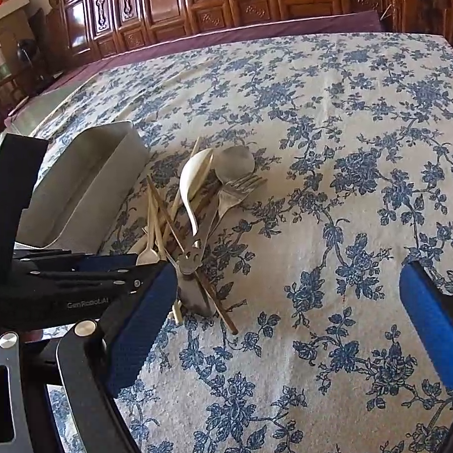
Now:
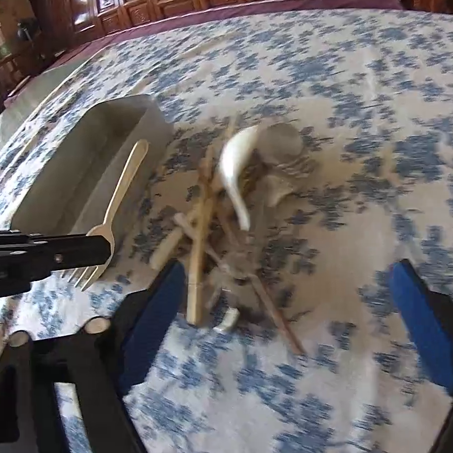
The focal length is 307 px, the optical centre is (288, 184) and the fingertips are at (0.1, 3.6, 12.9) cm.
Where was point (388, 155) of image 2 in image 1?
[328, 171]
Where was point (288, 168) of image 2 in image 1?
[236, 185]
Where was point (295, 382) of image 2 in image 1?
[227, 362]
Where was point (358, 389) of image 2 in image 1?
[278, 372]
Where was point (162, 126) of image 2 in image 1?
[139, 149]
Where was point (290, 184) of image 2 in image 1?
[236, 198]
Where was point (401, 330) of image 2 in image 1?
[322, 323]
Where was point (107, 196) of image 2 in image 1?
[90, 211]
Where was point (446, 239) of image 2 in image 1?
[372, 245]
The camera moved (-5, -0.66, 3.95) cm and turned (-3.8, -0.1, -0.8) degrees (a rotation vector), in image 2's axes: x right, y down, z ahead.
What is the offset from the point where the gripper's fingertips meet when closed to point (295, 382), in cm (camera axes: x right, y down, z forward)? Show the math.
Same point in image 1: (227, 362)
Lens distortion: too large to triangulate
Depth by eye ≈ 15.9 cm
Right of the camera ≈ 0.5 cm
Down from the camera ≈ 12.1 cm
Offset = (right, down, depth) - fingertips = (0.5, 12.1, 15.9) - (0.1, 3.6, 12.9) = (0.4, 8.5, 3.0) cm
Would closing now pinch that exact spot? no
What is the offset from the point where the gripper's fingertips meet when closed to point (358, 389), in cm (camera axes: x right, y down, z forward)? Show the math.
Same point in image 1: (278, 372)
Lens distortion: too large to triangulate
Depth by eye ≈ 15.0 cm
Right of the camera ≈ 4.2 cm
Down from the camera ≈ 12.2 cm
Offset = (right, down, depth) - fingertips = (4.2, 12.2, 15.0) - (0.1, 3.6, 12.9) = (4.1, 8.6, 2.1) cm
Would closing now pinch that exact spot? no
